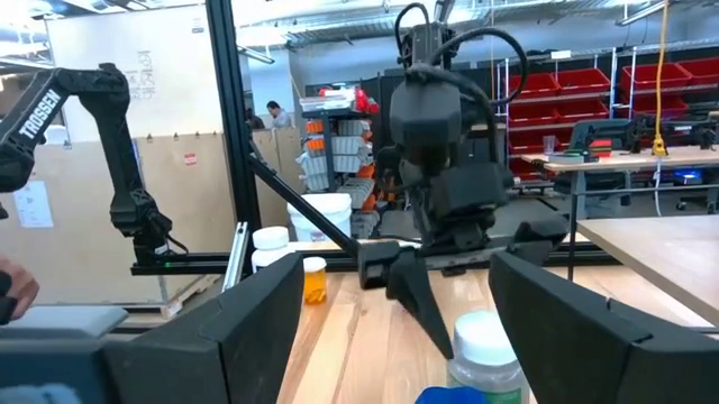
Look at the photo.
the spot at pixel [327, 370] z-depth = 1.4 feet
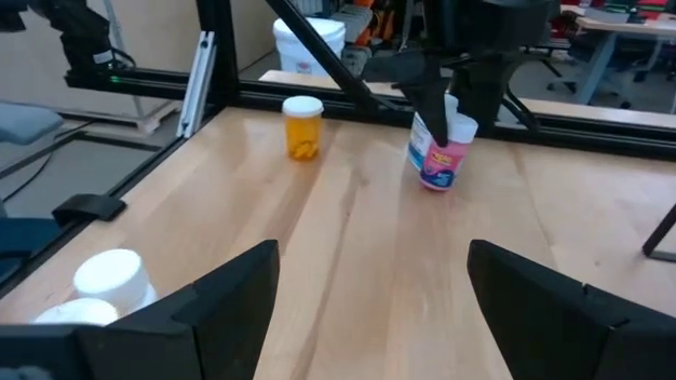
the spot at pixel [144, 126] z-depth = 7.0 feet
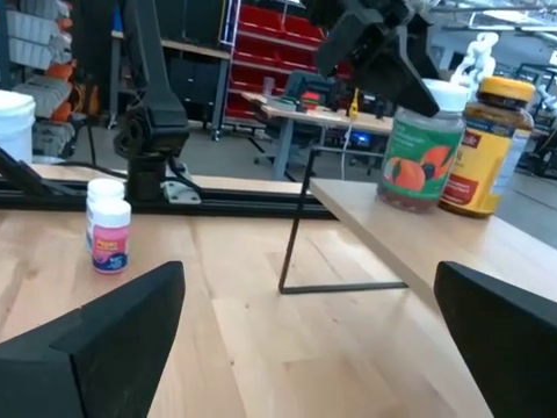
the spot at pixel [280, 42] z-depth = 14.0 feet
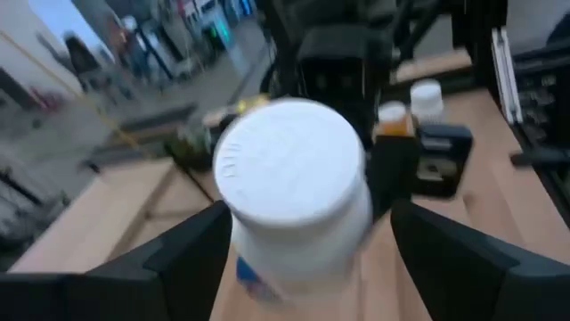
the spot at pixel [465, 300] z-depth = 0.2 feet
